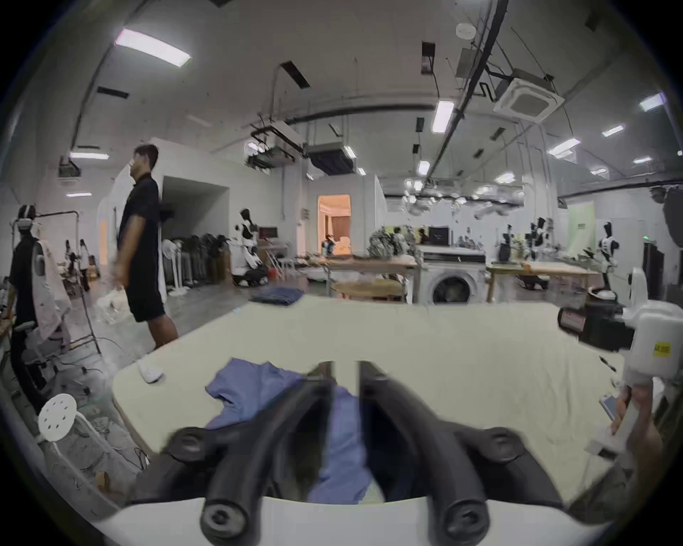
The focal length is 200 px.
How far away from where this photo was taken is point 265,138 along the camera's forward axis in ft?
15.321

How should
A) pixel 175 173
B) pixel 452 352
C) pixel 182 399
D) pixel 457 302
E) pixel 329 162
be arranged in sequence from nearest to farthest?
1. pixel 182 399
2. pixel 452 352
3. pixel 457 302
4. pixel 175 173
5. pixel 329 162

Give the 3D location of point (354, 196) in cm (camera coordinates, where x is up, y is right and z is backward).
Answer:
(259.9, 40.8, -646.0)

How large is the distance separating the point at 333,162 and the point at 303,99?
2.307 meters

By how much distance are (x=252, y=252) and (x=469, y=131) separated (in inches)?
332.64

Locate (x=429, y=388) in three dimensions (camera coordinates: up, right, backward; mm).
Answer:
(-314, 238, -465)

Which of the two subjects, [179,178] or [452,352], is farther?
[179,178]

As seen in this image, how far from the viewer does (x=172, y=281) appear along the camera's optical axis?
3.690 meters

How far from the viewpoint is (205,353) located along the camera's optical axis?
1.865 ft

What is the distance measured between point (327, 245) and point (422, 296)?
259.3 centimetres

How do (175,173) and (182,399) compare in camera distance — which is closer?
(182,399)

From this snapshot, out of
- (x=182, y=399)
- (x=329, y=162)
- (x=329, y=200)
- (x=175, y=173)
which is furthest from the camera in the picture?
(x=329, y=200)

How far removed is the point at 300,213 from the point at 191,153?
3830 mm

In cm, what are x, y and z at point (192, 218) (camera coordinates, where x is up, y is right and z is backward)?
(162.5, -440.2, -481.6)

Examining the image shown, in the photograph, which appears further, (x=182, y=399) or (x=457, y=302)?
(x=457, y=302)

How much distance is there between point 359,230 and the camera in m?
6.608

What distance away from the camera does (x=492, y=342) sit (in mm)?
638

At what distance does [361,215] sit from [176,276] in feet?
18.180

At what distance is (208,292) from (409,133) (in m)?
8.617

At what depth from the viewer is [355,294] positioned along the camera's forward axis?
1885mm

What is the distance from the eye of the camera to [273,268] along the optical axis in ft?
15.512

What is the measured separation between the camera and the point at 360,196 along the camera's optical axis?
252.44 inches

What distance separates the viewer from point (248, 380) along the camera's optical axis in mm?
459
